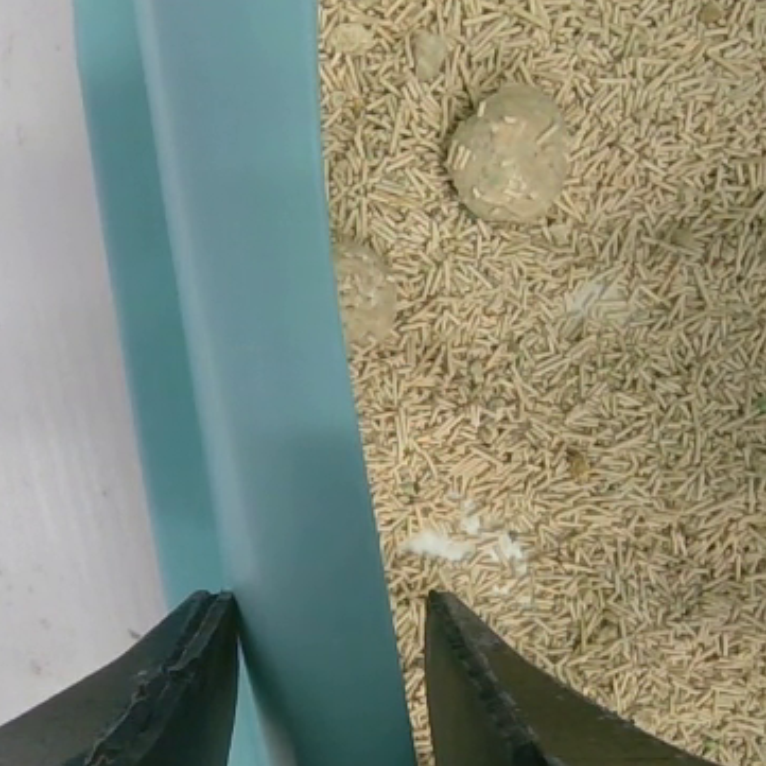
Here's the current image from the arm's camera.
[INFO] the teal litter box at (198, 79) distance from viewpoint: 9cm
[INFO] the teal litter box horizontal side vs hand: Left
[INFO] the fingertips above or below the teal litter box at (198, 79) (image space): Below
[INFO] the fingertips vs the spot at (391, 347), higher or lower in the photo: Lower
